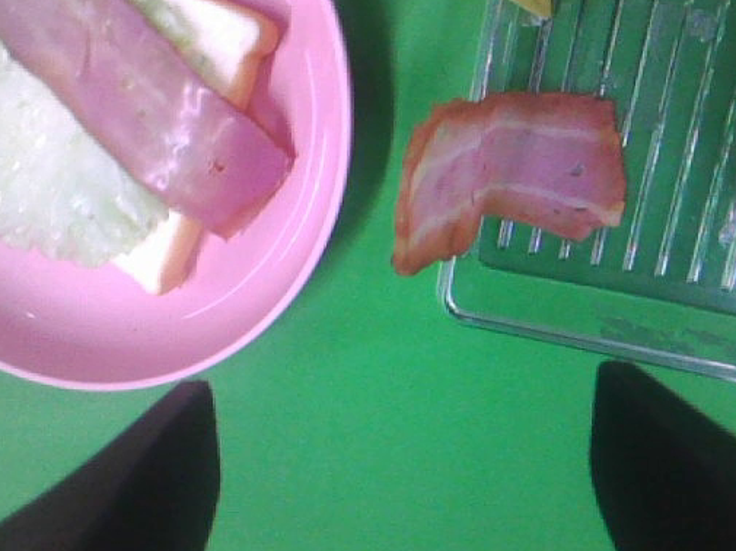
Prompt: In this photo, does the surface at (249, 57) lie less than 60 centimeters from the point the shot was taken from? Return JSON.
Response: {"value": true}

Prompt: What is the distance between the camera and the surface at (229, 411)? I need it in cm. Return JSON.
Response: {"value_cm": 31.1}

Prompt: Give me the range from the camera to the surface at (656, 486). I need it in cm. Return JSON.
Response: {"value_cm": 9.5}

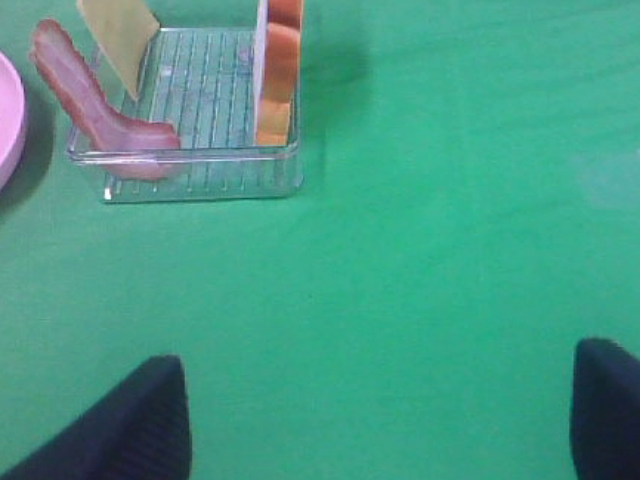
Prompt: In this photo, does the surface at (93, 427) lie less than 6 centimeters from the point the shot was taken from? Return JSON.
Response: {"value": false}

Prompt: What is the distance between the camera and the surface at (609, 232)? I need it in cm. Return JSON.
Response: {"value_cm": 44.4}

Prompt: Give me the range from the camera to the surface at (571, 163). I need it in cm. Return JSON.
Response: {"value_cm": 47.9}

